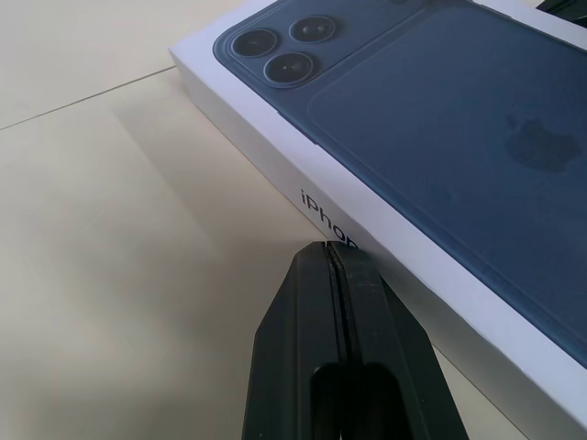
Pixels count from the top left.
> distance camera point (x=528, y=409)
7.4 cm
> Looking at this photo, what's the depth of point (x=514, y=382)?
7.1 cm
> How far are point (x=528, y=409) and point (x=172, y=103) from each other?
15.0 cm
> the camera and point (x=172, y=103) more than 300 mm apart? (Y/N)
N
